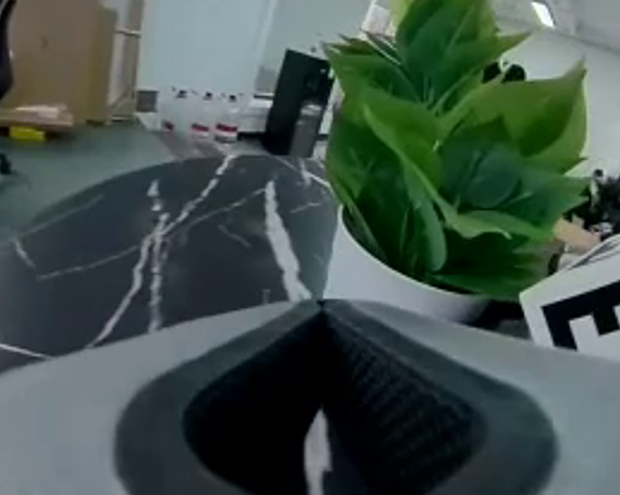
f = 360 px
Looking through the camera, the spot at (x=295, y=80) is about 3060 mm away.
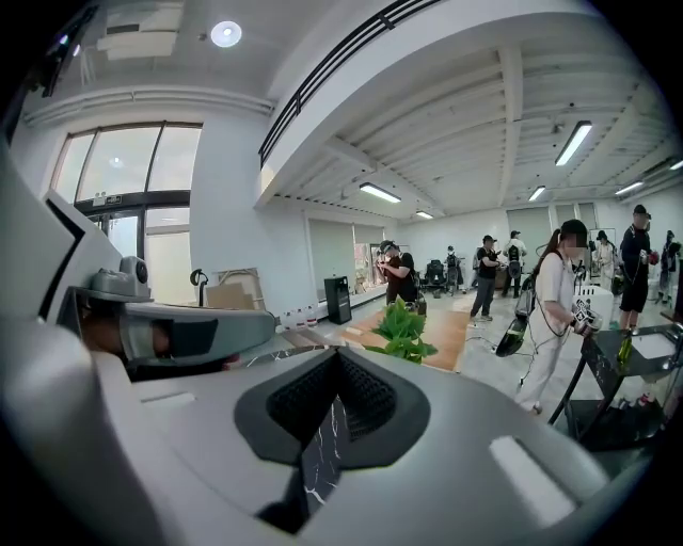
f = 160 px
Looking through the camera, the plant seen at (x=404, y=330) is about 416 mm away.
